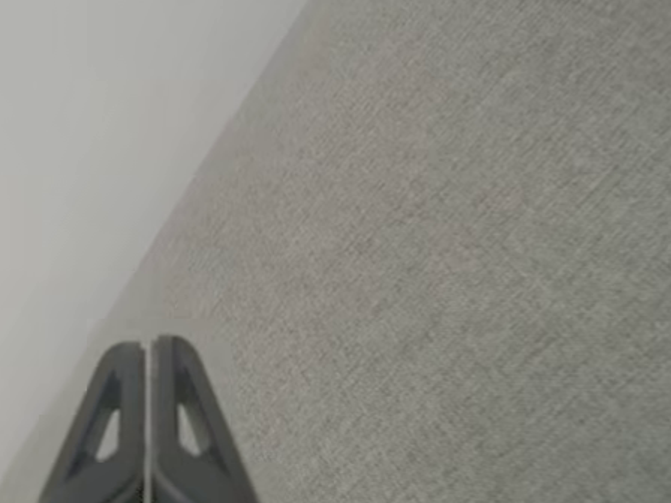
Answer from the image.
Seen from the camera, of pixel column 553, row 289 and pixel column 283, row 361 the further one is pixel column 283, row 361.
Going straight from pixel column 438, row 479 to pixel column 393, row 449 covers 17mm.
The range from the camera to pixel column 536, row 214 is 206mm.
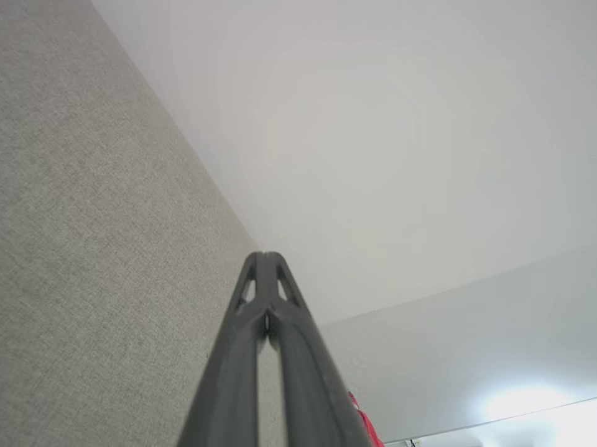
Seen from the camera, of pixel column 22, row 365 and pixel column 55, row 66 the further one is pixel column 55, row 66.
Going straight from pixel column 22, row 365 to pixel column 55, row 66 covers 218mm.
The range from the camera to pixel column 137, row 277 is 207mm.
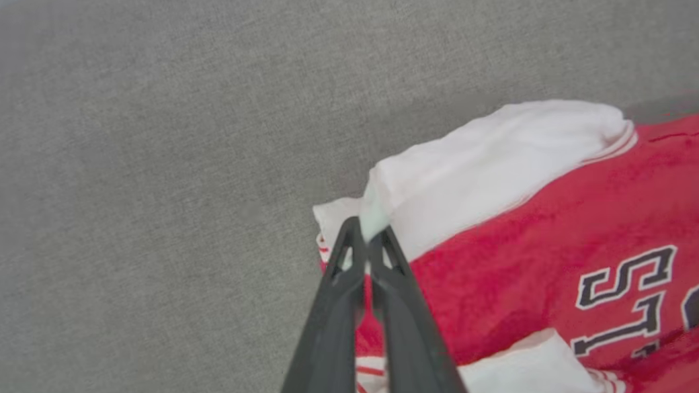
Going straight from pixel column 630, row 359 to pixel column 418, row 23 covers 235mm.
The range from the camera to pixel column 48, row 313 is 204mm.
